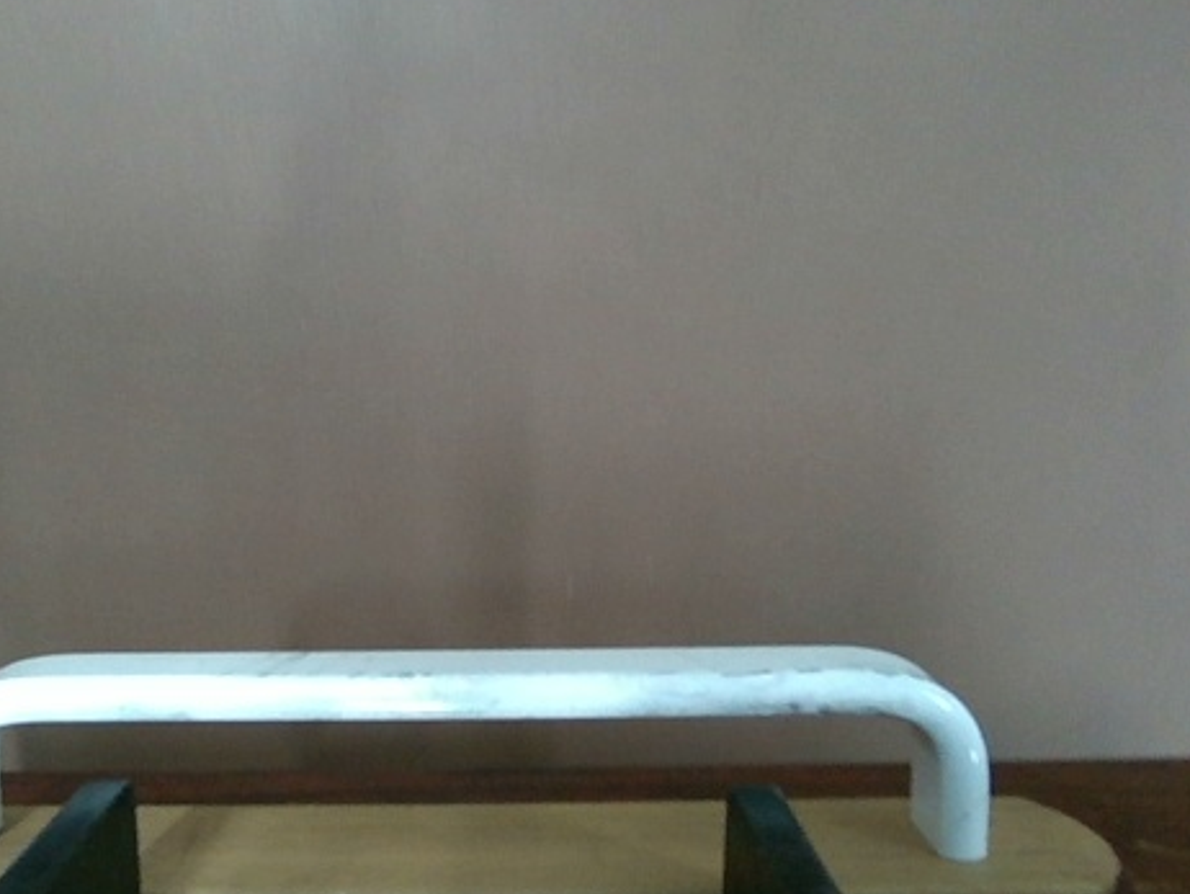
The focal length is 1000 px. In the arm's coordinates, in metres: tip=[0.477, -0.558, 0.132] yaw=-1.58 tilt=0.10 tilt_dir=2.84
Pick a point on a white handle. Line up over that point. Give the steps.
White handle: pixel (436, 689)
Spot straight below the gripper: (429, 842)
Error right in the image ≈ 0.001 m
Error up in the image ≈ 0.023 m
Image right, in the arm's axes = (cos(yaw), sin(yaw)) = (cos(-1.58), sin(-1.58)) = (-0.009, -1.000)
Image up, in the arm's axes = (-sin(yaw), cos(yaw)) = (1.000, -0.009)
Move = error right × image right + error up × image up = 0.001 × (-0.009, -1.000) + 0.023 × (1.000, -0.009) = (0.023, -0.001) m
Target = tip + move = (0.477, -0.558) + (0.023, -0.001) = (0.500, -0.559) m
Distance to move = √(0.023² + (-0.001)²) = 0.023 m
Lined up already (within 0.02 m)? 0.023 ≥ 0.02, so no
